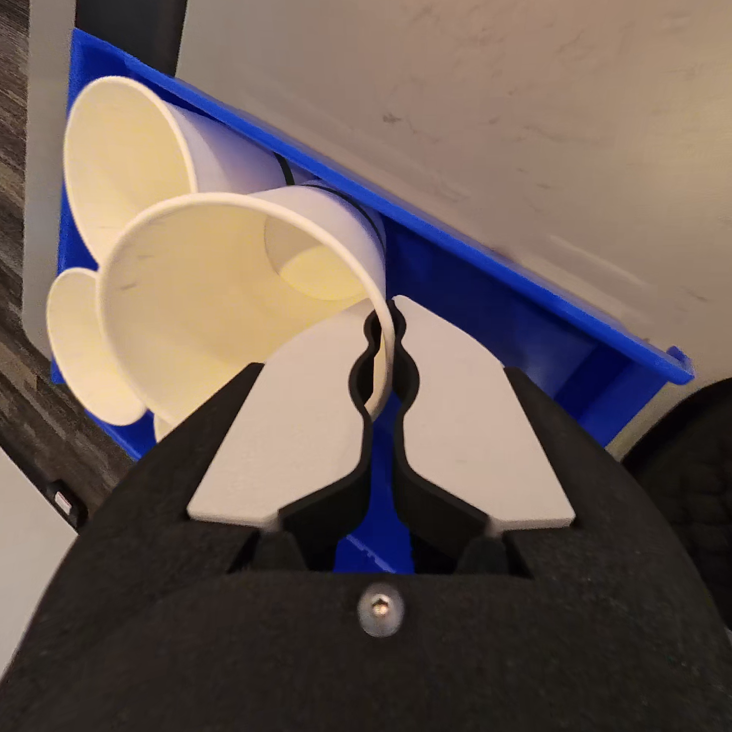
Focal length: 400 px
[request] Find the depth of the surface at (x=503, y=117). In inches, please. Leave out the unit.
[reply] 7.5
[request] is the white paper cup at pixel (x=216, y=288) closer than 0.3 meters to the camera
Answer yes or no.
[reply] yes
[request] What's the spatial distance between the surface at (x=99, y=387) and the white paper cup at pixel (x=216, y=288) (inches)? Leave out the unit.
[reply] 5.5
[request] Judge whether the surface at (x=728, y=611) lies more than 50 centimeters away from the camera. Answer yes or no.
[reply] no
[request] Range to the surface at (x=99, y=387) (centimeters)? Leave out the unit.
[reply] 24.6
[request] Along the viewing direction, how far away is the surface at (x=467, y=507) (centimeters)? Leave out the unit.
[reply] 6.7
